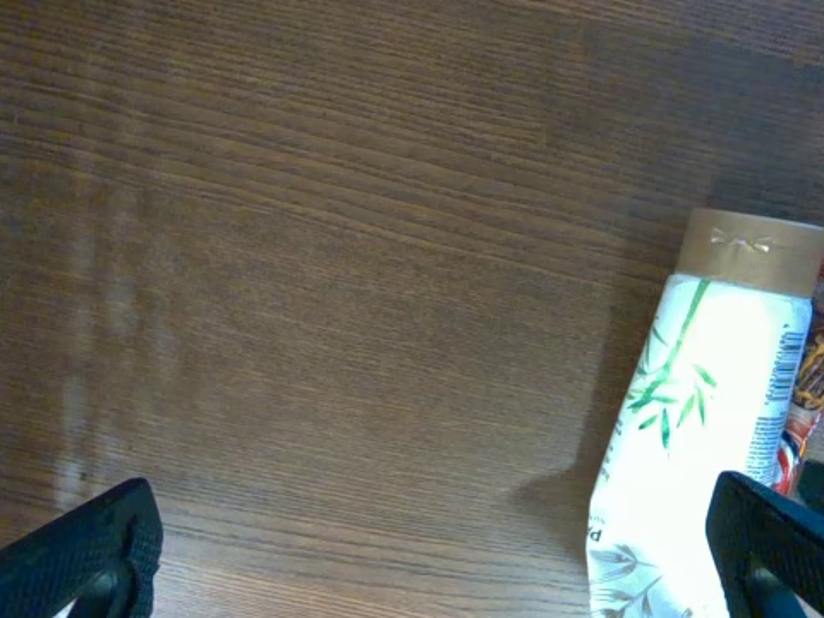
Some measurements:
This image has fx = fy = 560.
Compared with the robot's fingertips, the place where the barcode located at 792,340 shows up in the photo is higher.
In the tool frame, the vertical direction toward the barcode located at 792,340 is down.
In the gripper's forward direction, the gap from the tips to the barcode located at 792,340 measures 0.103 m.
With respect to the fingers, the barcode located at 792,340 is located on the right.
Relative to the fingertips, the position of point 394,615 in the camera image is lower.
